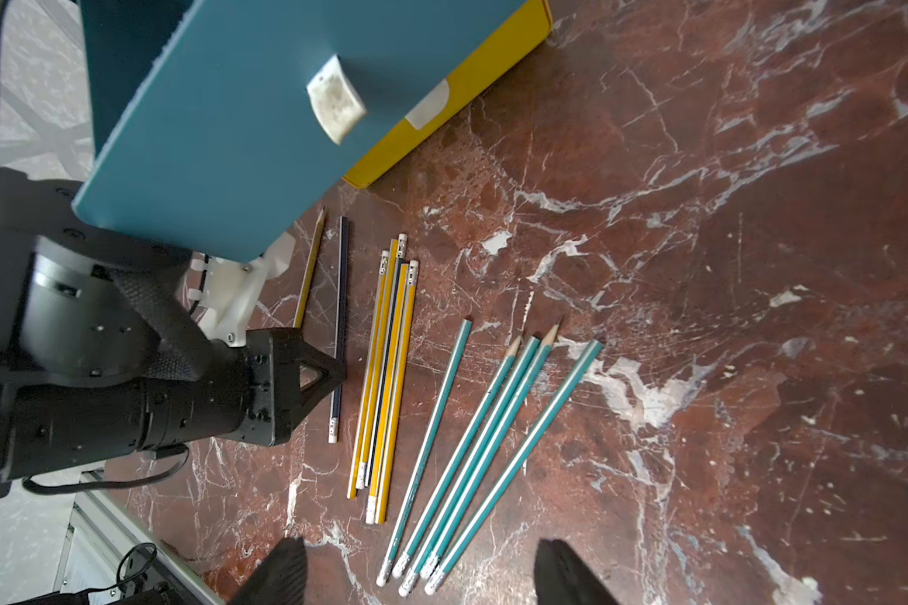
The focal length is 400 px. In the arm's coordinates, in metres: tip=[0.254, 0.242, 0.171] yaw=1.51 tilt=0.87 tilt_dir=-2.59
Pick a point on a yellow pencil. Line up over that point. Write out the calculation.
Yellow pencil: at (410, 286)
Spot straight below the gripper: (581, 475)
Offset right in the picture ≈ -0.116 m
Offset up in the picture ≈ 0.124 m
Picture right, in the arm's axes = (cos(yaw), sin(yaw)) = (cos(1.51), sin(1.51)) = (0.061, 0.998)
Picture up, in the arm's axes = (-sin(yaw), cos(yaw)) = (-0.998, 0.061)
Move = offset right × picture right + offset up × picture up = -0.116 × (0.061, 0.998) + 0.124 × (-0.998, 0.061) = (-0.131, -0.108) m
New position = tip + move = (0.254, 0.242) + (-0.131, -0.108) = (0.123, 0.134) m
Distance to move = √((-0.131)² + (-0.108)²) = 0.170 m
Lined up already (within 0.02 m)? 0.170 ≥ 0.02, so no
